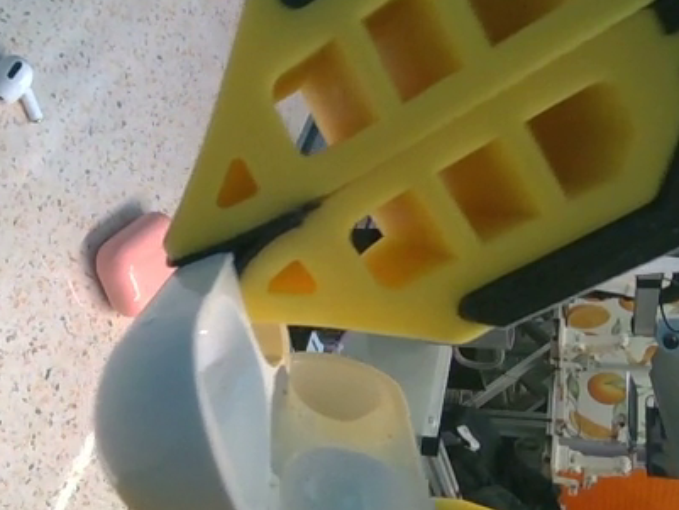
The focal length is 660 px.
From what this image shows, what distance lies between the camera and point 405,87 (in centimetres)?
8.2

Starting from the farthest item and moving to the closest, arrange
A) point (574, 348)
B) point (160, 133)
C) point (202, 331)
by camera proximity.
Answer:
1. point (574, 348)
2. point (160, 133)
3. point (202, 331)

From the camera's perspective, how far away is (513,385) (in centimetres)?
377.0

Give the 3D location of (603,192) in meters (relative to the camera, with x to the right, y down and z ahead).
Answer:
(0.029, -0.007, 0.075)

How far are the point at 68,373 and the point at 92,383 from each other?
18 millimetres

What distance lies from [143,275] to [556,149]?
29.3 centimetres

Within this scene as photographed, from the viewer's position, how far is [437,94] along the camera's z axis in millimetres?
73

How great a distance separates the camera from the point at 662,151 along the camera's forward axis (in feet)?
0.238

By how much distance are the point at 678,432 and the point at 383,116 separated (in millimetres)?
902

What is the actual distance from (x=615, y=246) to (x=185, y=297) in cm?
4.9

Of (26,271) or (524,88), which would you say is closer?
(524,88)

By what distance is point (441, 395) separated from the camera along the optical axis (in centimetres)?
105.5

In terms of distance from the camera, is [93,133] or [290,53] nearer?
[290,53]

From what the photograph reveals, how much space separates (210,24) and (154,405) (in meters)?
0.427

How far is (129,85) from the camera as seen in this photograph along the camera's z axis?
36.4 centimetres

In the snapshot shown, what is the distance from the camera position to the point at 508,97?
73 mm

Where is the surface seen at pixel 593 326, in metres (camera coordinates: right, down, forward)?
(1.447, 0.409, 3.797)

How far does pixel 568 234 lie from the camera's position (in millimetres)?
77

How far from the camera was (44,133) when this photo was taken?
30.7 cm

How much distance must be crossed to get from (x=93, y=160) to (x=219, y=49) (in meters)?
0.152

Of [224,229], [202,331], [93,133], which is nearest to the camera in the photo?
[202,331]

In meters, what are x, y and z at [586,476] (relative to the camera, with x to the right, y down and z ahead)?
(1.290, 1.160, 3.425)
